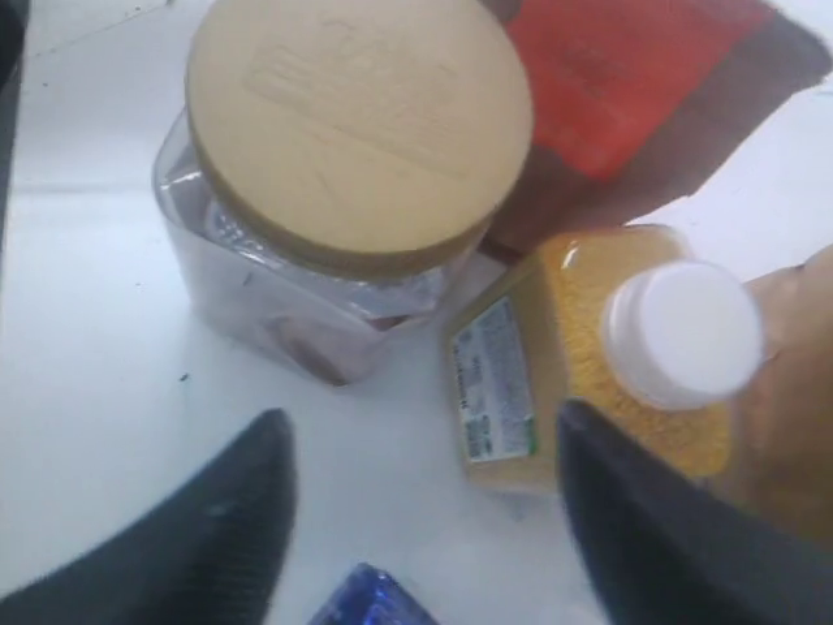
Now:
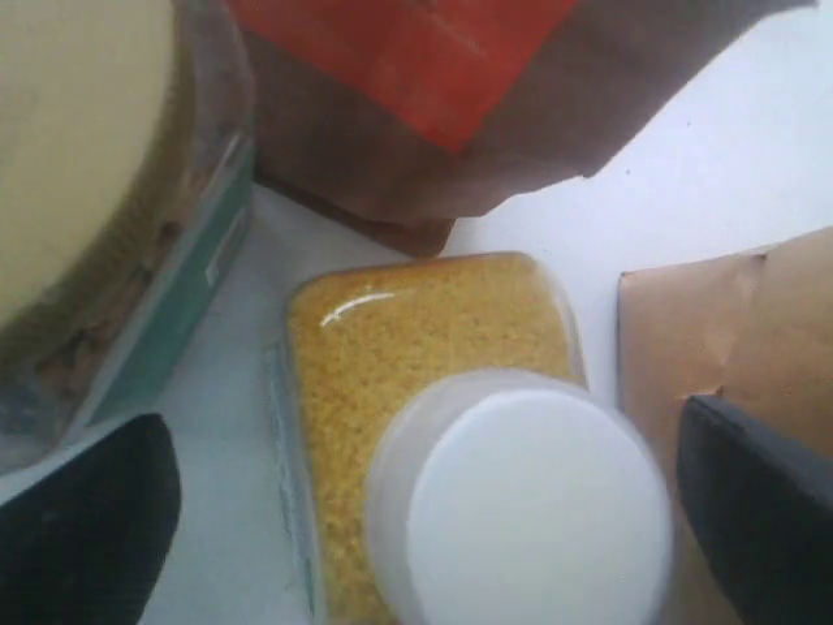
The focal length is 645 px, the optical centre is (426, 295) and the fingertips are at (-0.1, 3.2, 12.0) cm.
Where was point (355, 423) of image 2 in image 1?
[584, 306]
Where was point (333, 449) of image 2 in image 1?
[573, 319]
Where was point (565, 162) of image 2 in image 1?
[674, 187]
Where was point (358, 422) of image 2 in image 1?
[585, 305]
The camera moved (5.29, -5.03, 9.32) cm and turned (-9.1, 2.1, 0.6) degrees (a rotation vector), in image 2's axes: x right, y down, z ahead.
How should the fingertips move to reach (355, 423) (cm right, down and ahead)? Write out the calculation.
Match in image 1: (584, 306)
Lens distortion: small
With the camera's turn undone = (584, 306) rotated by (9.1, -2.1, -0.6) degrees = (560, 202)
Disparity in y = 202 - 423 = -221 px
Pixels from centre = 202 - 295 = -93 px
Depth = (focal length * move down - pixels from centre * move ahead) / disparity = (645 * (-5.03) - (-93) * 9.32) / (-221) = (-3244.35 - (-866.76)) / (-221) = -2377.59 / (-221) = 10.8 cm
Right of the camera = (x - centre x) * depth / focal length = (355 - 426) * 10.8 / 645 = -1.2 cm
Down from the camera = (y - centre y) * depth / focal length = (423 - 295) * 10.8 / 645 = 2.1 cm
Offset = (right, down, depth) - fingertips = (-1.2, 2.1, 10.8) - (-0.1, 3.2, 12.0) = (-1.1, -1.1, -1.2) cm
Would the fingertips close on that exact spot? maybe
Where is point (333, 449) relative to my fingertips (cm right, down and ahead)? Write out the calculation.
Match in image 1: (573, 319)
Lens distortion: small
With the camera's turn undone = (573, 319) rotated by (9.1, -2.1, -0.6) degrees = (549, 215)
Disparity in y = 215 - 449 = -234 px
Pixels from centre = 215 - 295 = -80 px
Depth = (focal length * move down - pixels from centre * move ahead) / disparity = (645 * (-5.03) - (-80) * 9.32) / (-234) = (-3244.35 - (-745.6)) / (-234) = -2498.75 / (-234) = 10.7 cm
Right of the camera = (x - centre x) * depth / focal length = (333 - 426) * 10.7 / 645 = -1.5 cm
Down from the camera = (y - centre y) * depth / focal length = (449 - 295) * 10.7 / 645 = 2.6 cm
Offset = (right, down, depth) - fingertips = (-1.5, 2.6, 10.7) - (-0.1, 3.2, 12.0) = (-1.4, -0.6, -1.3) cm
Would the fingertips close on that exact spot? maybe
